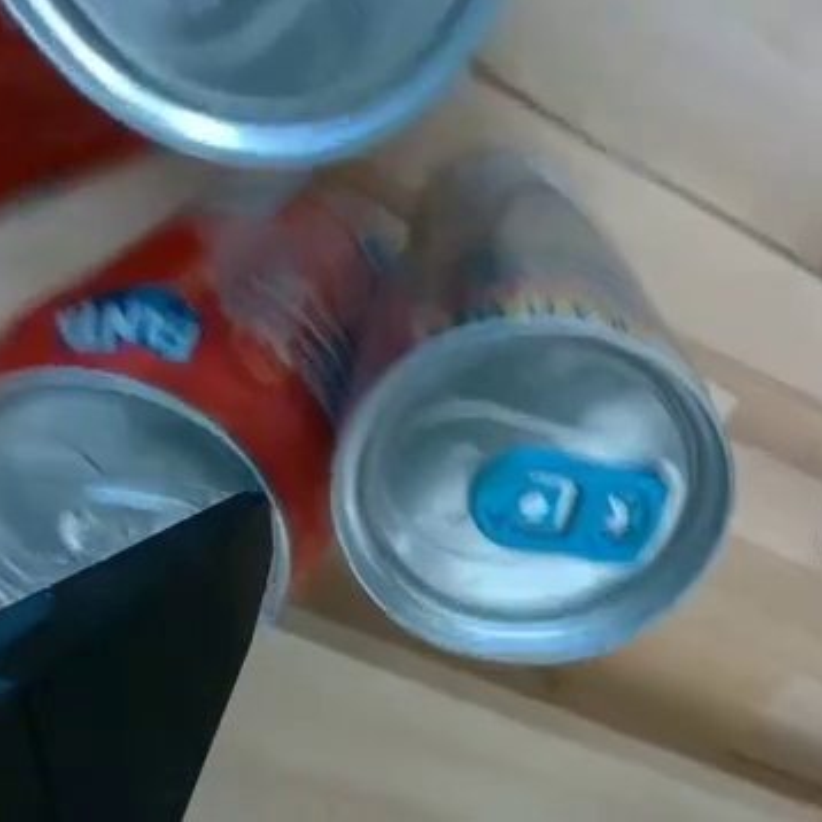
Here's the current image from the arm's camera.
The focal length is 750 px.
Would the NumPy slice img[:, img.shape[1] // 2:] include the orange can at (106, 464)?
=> no
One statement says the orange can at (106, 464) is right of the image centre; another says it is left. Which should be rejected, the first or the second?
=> the first
